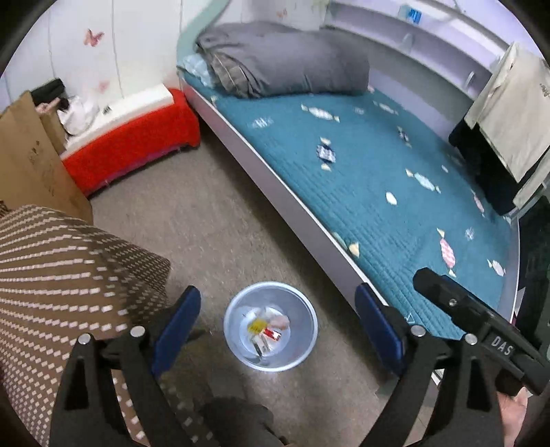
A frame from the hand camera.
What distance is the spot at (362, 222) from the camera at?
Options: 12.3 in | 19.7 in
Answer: 19.7 in
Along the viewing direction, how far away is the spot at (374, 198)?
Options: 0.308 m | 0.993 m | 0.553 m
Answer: 0.553 m
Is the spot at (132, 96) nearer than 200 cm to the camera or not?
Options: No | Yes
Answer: Yes
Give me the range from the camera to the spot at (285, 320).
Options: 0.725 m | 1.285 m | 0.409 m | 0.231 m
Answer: 0.725 m
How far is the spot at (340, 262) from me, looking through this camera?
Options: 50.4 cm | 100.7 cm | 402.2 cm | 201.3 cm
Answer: 50.4 cm
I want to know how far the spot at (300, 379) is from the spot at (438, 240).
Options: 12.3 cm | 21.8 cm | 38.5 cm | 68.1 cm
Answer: 68.1 cm
